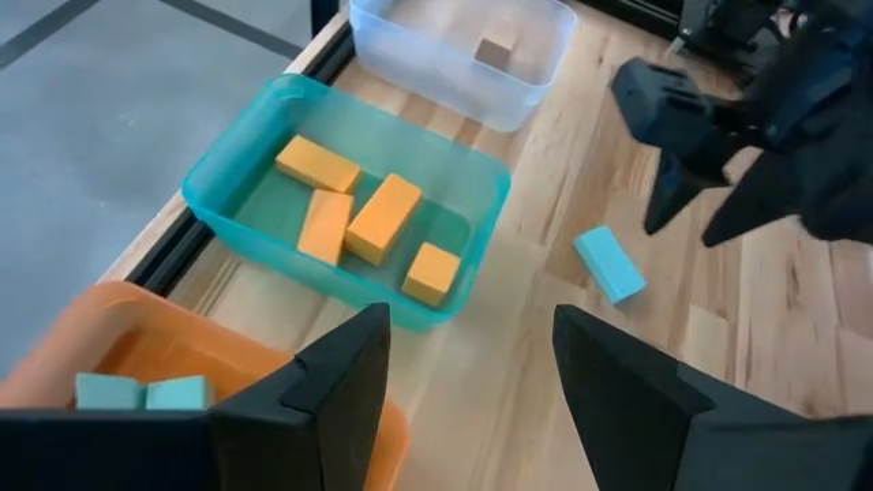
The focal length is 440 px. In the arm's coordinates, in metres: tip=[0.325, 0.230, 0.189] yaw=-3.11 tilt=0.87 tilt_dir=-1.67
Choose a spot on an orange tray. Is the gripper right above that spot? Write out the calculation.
Orange tray: at (82, 362)
Spot straight below the gripper: (408, 430)
Gap right in the picture ≈ -0.185 m
Gap up in the picture ≈ 0.027 m
Picture right, in the arm's axes = (cos(yaw), sin(yaw)) = (cos(-3.11), sin(-3.11)) = (-1.000, -0.032)
Picture up, in the arm's axes = (-sin(yaw), cos(yaw)) = (0.032, -1.000)
Move = gap right × picture right + gap up × picture up = -0.185 × (-1.000, -0.032) + 0.027 × (0.032, -1.000) = (0.186, -0.021) m
Target = tip + move = (0.325, 0.230) + (0.186, -0.021) = (0.511, 0.209) m
Length of the move = √(0.186² + (-0.021)²) = 0.187 m
Lined up (within 0.02 m)? 0.187 ≥ 0.02, so no
